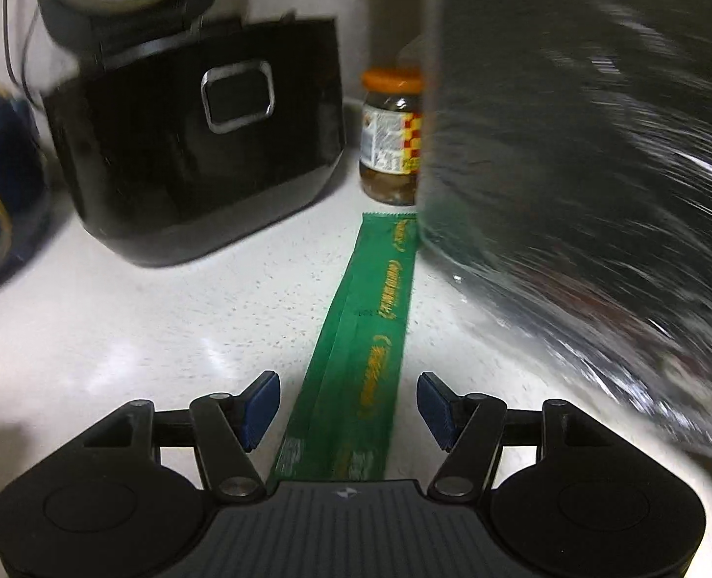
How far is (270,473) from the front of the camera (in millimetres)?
139

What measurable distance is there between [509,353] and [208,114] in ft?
0.80

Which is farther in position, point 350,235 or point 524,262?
point 350,235

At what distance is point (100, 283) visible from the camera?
0.768 feet

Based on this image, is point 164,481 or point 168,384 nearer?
point 164,481

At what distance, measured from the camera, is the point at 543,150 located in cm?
12.5

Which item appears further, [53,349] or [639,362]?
[53,349]

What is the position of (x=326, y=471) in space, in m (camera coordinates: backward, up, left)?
(-0.142, -0.078, 0.012)

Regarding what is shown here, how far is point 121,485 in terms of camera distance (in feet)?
0.15

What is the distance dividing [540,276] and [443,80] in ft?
0.33

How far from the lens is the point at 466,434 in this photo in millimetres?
75

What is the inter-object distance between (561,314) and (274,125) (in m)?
0.23

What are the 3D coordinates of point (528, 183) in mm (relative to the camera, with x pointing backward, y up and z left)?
(-139, 45, -74)

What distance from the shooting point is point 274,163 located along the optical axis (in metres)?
0.27

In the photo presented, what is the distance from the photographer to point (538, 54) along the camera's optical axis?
10.3 cm

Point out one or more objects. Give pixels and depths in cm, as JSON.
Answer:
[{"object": "green wrapper", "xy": [367, 334], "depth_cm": 20.1}]

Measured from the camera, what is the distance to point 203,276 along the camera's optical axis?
24.1 centimetres

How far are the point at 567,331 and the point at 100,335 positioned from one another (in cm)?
27.5
